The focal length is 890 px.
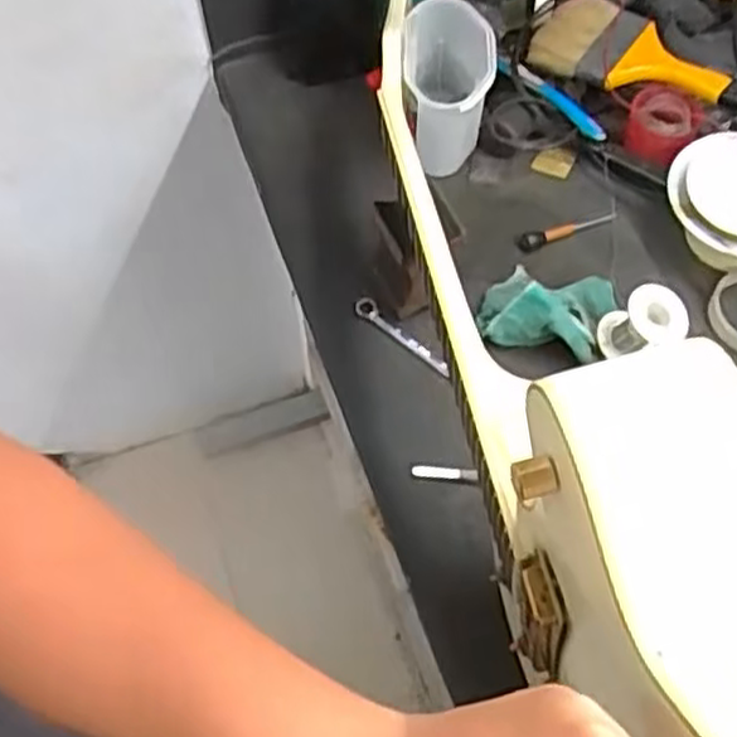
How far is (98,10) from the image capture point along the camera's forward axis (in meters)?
0.901

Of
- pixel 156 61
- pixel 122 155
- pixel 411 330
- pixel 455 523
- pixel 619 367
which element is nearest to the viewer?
pixel 619 367

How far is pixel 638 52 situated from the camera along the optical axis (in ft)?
2.805

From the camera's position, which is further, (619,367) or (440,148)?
(440,148)

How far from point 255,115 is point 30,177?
30.4cm

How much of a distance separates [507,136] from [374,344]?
240mm

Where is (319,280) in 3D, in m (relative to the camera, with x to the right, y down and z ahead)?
(-0.046, -0.084, 0.846)

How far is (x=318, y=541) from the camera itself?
4.653 ft

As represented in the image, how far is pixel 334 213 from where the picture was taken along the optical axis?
2.647 feet

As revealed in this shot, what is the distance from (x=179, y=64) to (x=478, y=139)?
344mm

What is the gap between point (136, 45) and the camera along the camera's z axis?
3.045 feet

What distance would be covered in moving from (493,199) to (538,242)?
2.63 inches

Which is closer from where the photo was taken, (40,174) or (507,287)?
(507,287)

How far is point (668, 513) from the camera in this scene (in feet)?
1.241

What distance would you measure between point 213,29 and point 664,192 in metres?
0.594

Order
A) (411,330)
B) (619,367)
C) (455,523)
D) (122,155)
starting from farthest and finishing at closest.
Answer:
(122,155), (411,330), (455,523), (619,367)

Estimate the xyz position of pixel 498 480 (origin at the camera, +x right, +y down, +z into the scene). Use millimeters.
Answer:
(74, 64, 506)

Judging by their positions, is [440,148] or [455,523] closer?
[455,523]

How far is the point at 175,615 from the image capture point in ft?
1.060

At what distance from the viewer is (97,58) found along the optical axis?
94.8 centimetres

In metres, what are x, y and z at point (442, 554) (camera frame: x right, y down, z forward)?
(0.059, 0.147, 0.702)

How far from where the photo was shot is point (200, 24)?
902mm

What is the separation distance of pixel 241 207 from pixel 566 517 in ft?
4.097
